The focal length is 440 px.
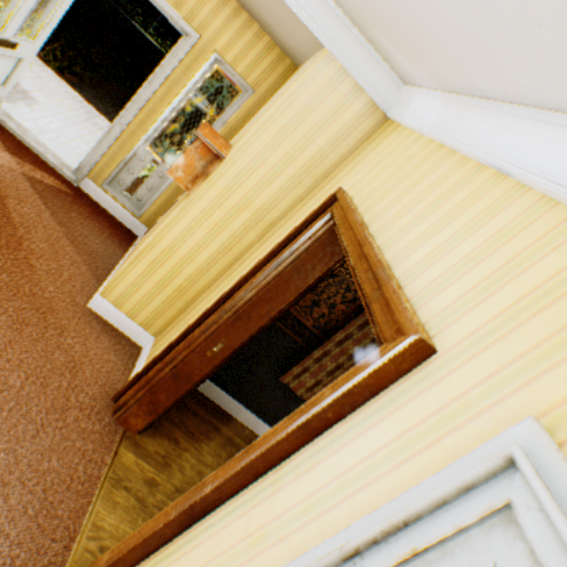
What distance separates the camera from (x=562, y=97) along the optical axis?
134cm

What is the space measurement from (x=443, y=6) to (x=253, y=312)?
204cm

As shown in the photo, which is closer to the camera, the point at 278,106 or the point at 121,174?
the point at 278,106

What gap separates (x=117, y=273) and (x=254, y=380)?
168 cm

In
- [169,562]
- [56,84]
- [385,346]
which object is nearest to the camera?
[385,346]

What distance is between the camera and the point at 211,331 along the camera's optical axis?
3065 millimetres

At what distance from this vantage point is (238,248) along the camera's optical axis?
12.2 feet

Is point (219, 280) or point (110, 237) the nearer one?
point (219, 280)

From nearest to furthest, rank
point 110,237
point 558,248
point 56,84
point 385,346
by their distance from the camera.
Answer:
point 558,248, point 385,346, point 110,237, point 56,84

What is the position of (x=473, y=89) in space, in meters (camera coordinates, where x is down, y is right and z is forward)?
(-0.87, 0.84, 1.92)

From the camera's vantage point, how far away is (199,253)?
3.74 m

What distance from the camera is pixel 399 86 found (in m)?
3.03

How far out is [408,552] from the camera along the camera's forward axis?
3.24 feet

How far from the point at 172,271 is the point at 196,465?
5.41 ft

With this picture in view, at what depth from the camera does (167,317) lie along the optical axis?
159 inches

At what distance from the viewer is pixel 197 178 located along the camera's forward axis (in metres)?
3.65

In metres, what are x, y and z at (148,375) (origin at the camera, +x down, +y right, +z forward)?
(0.68, -1.02, 3.29)

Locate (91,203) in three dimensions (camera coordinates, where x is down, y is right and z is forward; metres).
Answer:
(-0.99, -2.34, 5.09)

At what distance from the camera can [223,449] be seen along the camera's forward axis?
13.6 ft

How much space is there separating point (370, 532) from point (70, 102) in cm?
732

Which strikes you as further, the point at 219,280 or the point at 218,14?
the point at 218,14

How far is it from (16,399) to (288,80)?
3.62 meters

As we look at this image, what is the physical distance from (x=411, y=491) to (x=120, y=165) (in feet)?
16.3
